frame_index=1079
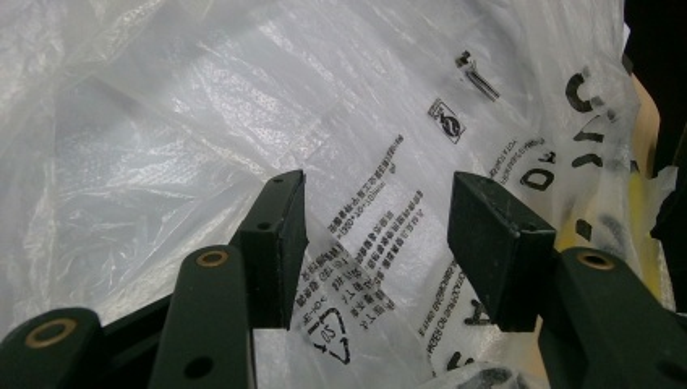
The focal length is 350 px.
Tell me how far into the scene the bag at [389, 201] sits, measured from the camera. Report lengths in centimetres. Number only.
15.6
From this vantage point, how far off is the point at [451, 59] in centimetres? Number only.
20.0
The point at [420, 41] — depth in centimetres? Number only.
19.3
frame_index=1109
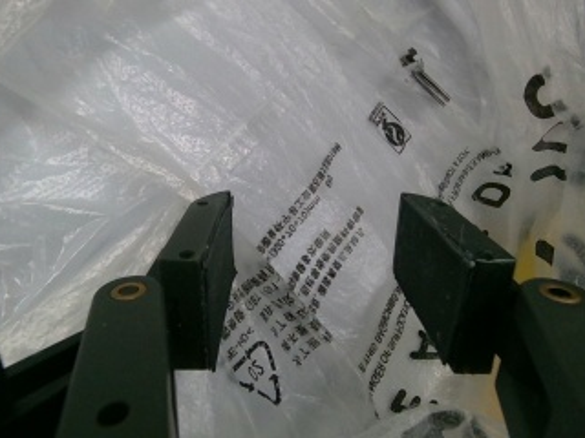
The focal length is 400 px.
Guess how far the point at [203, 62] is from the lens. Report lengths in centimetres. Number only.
14.1
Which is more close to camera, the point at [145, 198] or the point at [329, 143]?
point at [145, 198]
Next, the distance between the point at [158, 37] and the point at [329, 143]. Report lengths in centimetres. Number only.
7.5
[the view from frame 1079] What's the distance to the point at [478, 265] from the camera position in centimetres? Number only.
9.3
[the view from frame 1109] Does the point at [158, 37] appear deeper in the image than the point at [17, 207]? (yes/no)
yes
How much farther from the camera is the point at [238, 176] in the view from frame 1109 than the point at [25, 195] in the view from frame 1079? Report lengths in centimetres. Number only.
4.3
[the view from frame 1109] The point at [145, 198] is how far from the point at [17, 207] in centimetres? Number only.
3.3
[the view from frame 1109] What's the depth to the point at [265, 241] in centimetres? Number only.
13.9
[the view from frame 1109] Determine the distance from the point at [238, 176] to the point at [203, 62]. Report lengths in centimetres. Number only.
4.3
